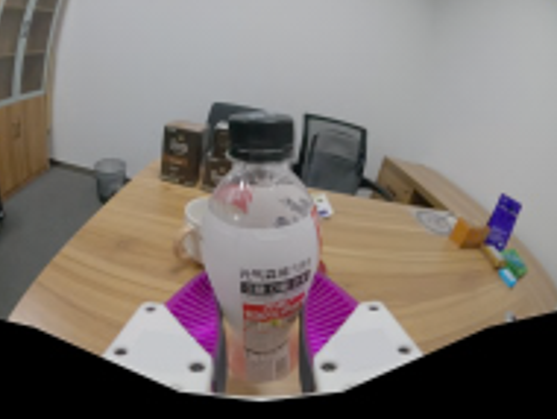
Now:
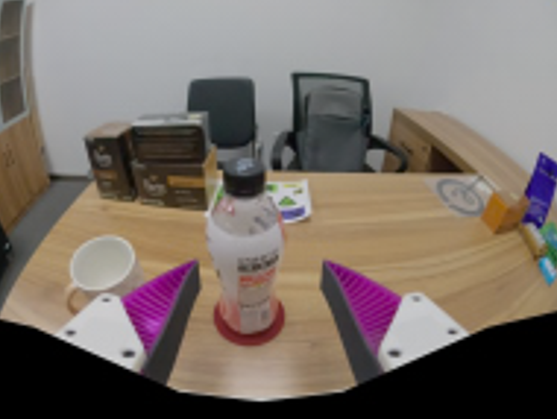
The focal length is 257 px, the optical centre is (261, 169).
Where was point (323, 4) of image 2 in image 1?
[339, 57]
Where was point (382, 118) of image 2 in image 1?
[373, 164]
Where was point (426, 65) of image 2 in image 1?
[417, 123]
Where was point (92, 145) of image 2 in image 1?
[171, 133]
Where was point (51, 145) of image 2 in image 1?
[58, 130]
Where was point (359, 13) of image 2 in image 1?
[367, 69]
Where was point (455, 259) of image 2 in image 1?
[429, 256]
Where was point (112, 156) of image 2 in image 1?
[189, 146]
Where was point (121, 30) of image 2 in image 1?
[156, 40]
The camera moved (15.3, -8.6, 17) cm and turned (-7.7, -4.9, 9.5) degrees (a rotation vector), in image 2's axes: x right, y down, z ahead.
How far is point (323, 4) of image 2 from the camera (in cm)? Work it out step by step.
Match in image 1: (339, 57)
Lens distortion: too large to triangulate
Estimated depth: about 132.8 cm
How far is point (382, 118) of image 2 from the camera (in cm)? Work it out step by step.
Match in image 1: (373, 164)
Lens distortion: too large to triangulate
Estimated depth: about 166.3 cm
